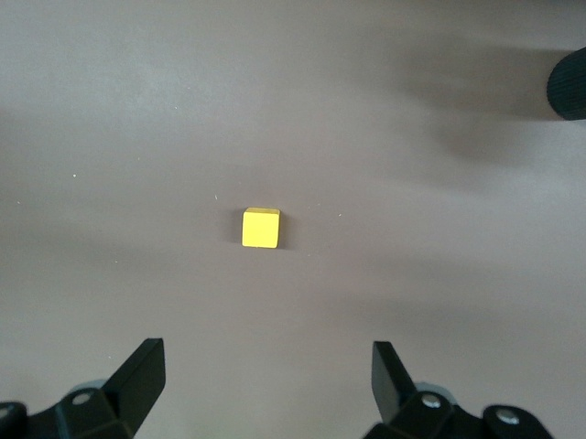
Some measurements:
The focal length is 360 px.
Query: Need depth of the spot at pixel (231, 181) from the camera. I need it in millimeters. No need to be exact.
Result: roughly 539 mm
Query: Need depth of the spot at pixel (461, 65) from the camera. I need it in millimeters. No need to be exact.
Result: roughly 501 mm
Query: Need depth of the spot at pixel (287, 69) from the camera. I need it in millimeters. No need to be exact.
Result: roughly 508 mm
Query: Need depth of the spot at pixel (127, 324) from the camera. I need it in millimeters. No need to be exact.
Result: roughly 586 mm
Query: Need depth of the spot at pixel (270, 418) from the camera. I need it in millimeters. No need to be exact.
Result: roughly 614 mm
